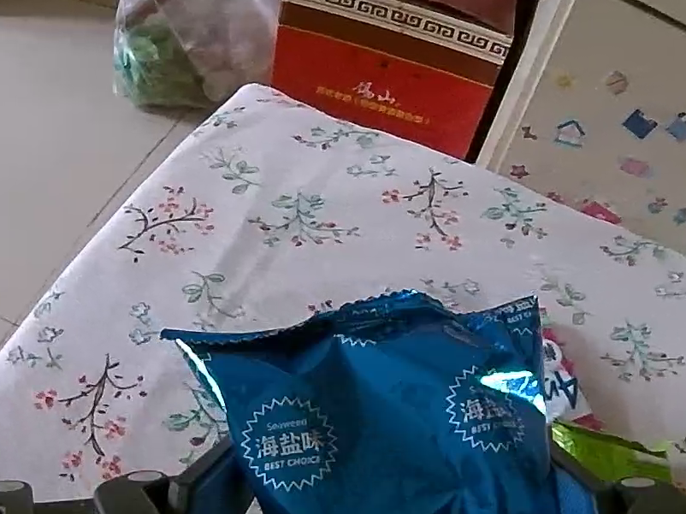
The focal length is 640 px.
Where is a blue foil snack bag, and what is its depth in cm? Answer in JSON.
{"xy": [388, 426], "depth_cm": 12.5}
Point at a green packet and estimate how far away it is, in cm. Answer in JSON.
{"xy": [612, 457], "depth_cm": 26.4}
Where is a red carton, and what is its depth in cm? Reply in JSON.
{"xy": [398, 9], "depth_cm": 50.9}
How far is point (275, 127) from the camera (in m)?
0.380
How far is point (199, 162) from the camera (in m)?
0.350
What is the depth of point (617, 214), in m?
0.388
